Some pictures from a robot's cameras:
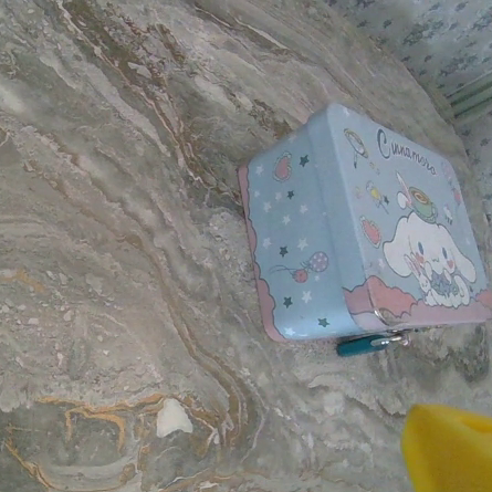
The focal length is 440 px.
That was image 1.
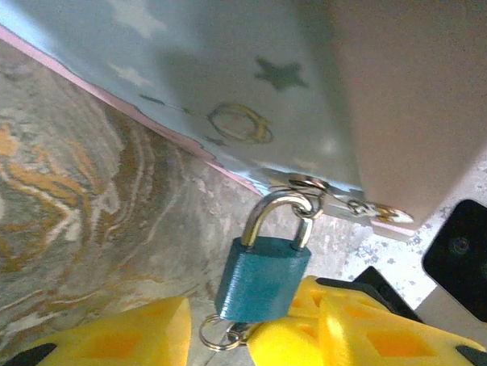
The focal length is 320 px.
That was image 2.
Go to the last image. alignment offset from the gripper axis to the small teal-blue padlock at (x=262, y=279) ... 0.002 metres right, 0.009 metres up
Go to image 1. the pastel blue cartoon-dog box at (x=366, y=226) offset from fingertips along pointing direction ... 0.147 metres
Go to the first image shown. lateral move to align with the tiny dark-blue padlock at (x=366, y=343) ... 0.121 metres right
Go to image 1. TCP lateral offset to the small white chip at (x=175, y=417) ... 0.006 metres left
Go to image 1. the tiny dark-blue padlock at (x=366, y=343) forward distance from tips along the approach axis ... 0.174 metres
